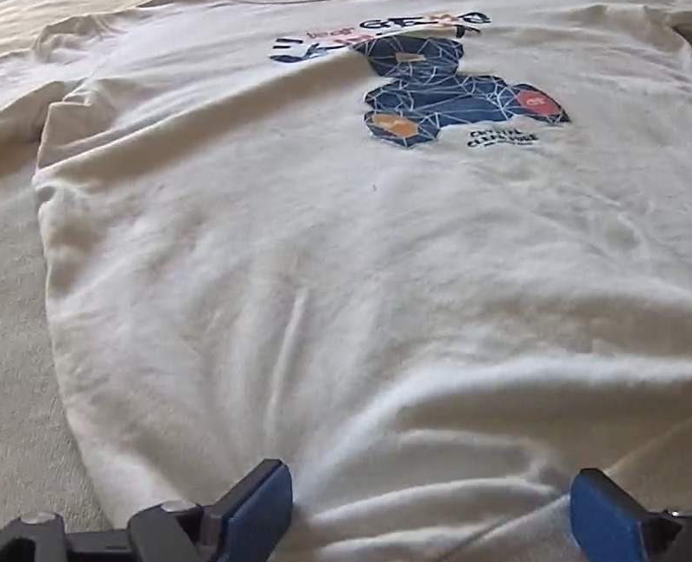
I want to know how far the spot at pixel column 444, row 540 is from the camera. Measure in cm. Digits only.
14.1
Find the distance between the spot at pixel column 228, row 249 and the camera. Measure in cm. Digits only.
22.5
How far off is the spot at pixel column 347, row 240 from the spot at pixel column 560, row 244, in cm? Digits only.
7.6
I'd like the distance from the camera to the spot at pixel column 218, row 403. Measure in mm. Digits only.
174
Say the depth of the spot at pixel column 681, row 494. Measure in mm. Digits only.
149
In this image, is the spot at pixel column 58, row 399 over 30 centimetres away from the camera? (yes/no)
no
